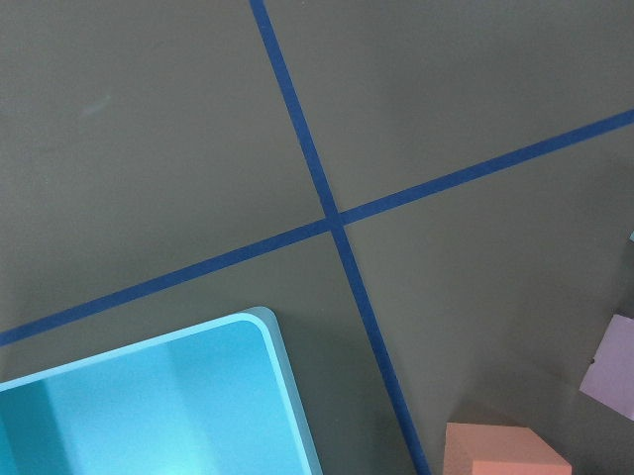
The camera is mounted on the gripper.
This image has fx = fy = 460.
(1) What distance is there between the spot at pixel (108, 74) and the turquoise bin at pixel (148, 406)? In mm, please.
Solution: 253
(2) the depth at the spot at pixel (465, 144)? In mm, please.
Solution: 347
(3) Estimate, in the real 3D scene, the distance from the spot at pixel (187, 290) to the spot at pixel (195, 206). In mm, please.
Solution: 64
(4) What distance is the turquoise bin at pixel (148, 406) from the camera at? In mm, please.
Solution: 346
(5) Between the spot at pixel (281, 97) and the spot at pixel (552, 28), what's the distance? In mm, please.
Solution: 211
